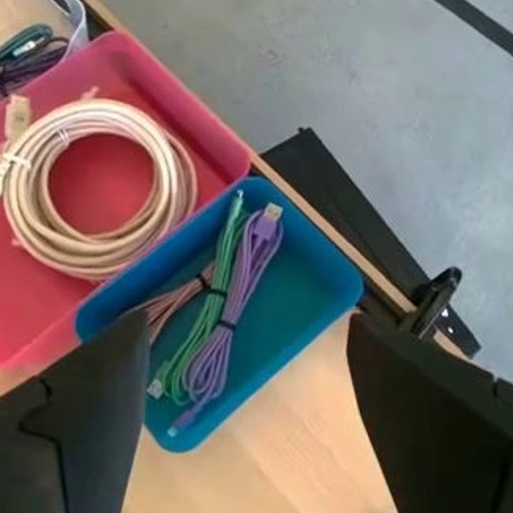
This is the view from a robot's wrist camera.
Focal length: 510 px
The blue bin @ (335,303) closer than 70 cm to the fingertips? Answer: yes
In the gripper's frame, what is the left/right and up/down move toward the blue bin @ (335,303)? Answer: 8.9 cm right and 12.5 cm down
